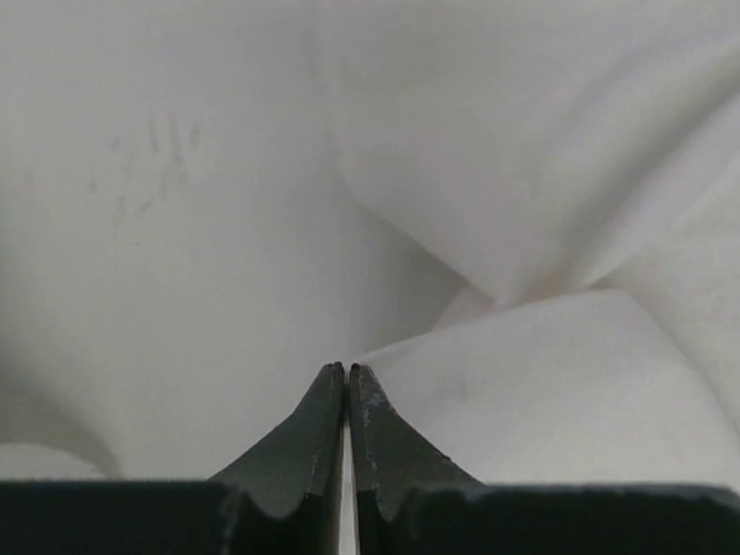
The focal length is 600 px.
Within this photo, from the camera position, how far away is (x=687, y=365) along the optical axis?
0.671ft

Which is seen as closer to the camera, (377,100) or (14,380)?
(377,100)

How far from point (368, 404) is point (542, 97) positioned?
14.7cm

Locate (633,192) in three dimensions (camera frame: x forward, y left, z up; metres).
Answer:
(0.208, -0.090, 0.029)

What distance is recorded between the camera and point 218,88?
247mm

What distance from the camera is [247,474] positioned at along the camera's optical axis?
7.9cm

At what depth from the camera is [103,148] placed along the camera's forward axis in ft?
0.868

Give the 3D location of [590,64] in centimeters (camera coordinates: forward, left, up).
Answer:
(20.7, -7.5, 7.3)

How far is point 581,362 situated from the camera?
20.7cm

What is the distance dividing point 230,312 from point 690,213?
0.181 metres

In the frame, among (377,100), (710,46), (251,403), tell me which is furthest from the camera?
(251,403)

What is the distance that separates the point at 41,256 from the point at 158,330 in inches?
2.81

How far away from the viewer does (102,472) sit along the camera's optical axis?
284 mm

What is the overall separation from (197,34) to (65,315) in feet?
0.473

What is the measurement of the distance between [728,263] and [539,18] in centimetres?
10.6

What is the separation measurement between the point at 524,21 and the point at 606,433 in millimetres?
146

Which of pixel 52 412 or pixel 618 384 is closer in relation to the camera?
pixel 618 384

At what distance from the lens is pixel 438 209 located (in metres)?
0.227

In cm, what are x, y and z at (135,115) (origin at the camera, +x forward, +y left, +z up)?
(25.9, 10.2, 7.0)

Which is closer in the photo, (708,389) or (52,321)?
(708,389)

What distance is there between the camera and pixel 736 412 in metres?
0.206

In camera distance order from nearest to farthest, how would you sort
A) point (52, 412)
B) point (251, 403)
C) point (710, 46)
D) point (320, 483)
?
1. point (320, 483)
2. point (710, 46)
3. point (251, 403)
4. point (52, 412)

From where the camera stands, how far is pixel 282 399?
25.4 cm
